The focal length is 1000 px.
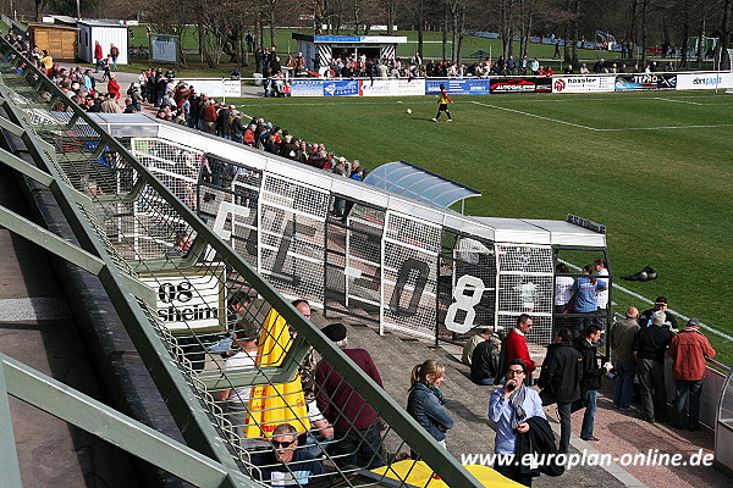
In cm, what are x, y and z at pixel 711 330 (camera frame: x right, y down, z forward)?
(619, 155, 1788)

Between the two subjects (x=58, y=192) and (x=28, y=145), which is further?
(x=28, y=145)

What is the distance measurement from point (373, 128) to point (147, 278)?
3452 centimetres

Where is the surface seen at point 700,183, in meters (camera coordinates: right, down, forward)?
(10.50, -1.90, 31.30)

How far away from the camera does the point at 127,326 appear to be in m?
4.84

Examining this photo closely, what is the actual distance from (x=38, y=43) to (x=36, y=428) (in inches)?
2385

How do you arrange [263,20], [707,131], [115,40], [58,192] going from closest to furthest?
[58,192]
[707,131]
[115,40]
[263,20]

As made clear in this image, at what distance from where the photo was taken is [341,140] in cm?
3731

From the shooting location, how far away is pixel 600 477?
1128 cm

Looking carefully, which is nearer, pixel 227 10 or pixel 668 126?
pixel 668 126

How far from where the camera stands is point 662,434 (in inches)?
528

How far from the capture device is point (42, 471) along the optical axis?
4.23 meters

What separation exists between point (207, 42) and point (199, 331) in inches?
2854

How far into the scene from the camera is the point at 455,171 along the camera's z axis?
1271 inches

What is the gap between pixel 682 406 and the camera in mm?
13602

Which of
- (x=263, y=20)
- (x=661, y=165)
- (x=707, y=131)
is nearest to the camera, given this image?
(x=661, y=165)

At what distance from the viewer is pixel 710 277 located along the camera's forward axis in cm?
2111

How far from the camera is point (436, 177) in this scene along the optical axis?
19.7 meters

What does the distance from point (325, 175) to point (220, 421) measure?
40.2 ft

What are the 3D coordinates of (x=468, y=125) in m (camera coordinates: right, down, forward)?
(4.37, -5.10, 42.66)

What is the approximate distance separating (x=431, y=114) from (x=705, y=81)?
69.2 feet

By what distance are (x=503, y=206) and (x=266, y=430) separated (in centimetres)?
2175

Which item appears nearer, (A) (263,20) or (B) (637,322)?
(B) (637,322)
